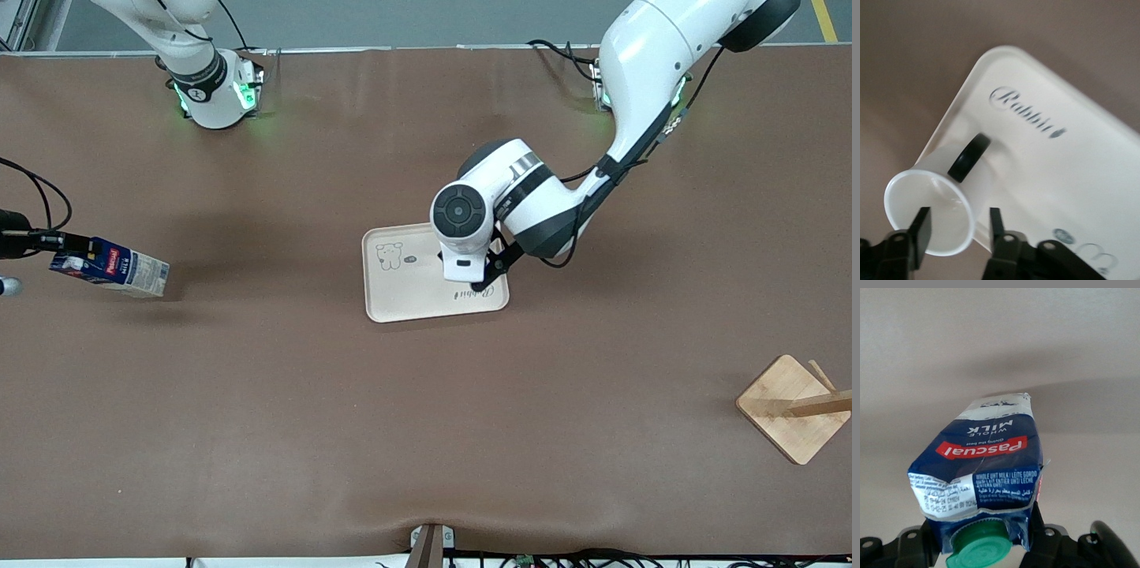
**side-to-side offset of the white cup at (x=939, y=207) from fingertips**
Left by 3.1cm.

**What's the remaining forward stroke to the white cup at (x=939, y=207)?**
About 10.7cm.

